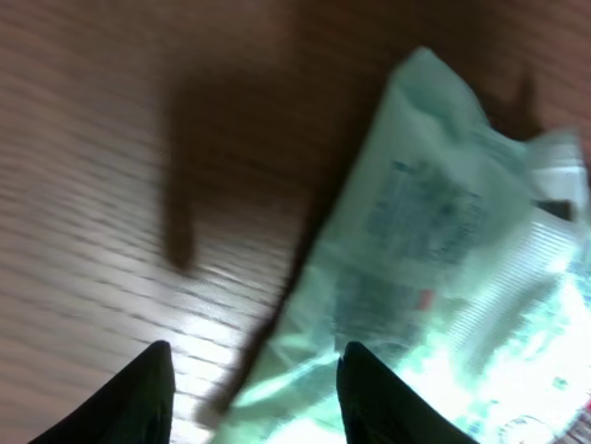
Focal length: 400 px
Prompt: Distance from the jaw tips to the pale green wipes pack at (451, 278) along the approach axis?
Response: Looks like 0.8 cm.

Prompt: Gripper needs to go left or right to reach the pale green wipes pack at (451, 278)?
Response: Right, I think.

